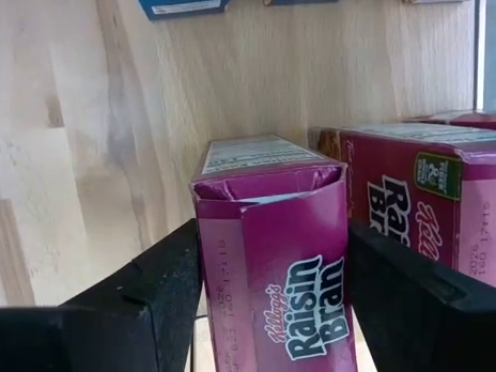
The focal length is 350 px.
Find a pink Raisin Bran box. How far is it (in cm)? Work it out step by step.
Pixel: (268, 188)
Edges: (203, 259), (345, 251)
Span in the image = √((345 - 203)² + (259 - 251)²) = 142 px
Real span ≈ 3.8 cm
Depth = focal length × real span / span in the image = 350 × 3.8 / 142 = 9.4 cm
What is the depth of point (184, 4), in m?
0.16
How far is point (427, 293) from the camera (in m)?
0.06
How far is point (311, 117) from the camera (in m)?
0.21
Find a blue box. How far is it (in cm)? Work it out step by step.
Pixel: (198, 4)
Edges: (140, 3), (227, 3)
Span in the image = 227 - 140 = 87 px
Real span ≈ 4.2 cm
Depth = focal length × real span / span in the image = 350 × 4.2 / 87 = 16.9 cm
